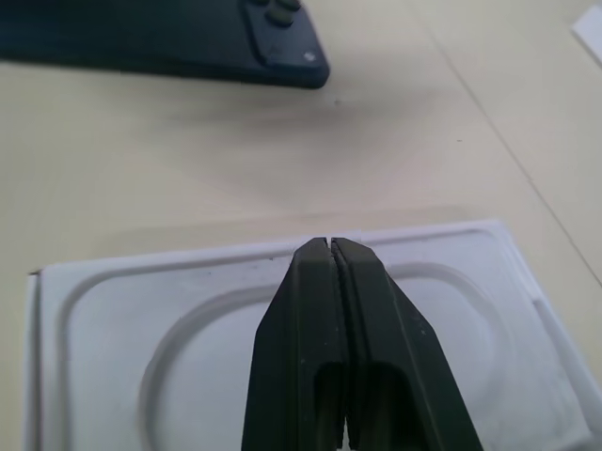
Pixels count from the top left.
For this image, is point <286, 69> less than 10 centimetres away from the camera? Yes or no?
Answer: no
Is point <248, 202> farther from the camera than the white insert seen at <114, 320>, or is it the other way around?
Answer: point <248, 202>
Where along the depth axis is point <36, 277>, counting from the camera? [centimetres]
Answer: about 10.9 centimetres
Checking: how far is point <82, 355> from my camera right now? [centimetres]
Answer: about 9.7 centimetres
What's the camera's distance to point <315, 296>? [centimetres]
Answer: about 6.8 centimetres
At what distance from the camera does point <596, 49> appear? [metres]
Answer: about 0.379 metres
